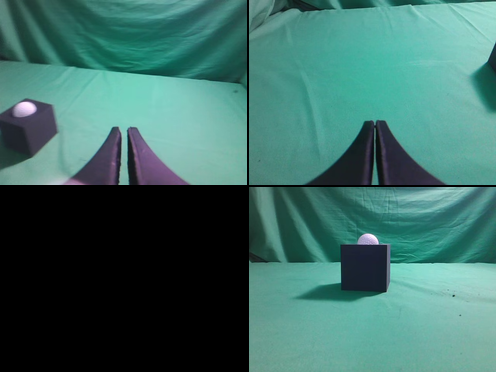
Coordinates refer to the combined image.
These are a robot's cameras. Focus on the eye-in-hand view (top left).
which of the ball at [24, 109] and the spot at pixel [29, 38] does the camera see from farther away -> The spot at pixel [29, 38].
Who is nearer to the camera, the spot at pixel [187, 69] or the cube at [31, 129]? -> The cube at [31, 129].
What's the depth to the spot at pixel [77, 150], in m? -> ~0.411 m.
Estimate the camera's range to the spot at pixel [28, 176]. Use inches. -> ~14.0 in.
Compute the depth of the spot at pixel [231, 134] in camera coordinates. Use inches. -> ~17.8 in.
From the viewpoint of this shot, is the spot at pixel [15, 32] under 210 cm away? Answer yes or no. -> Yes.
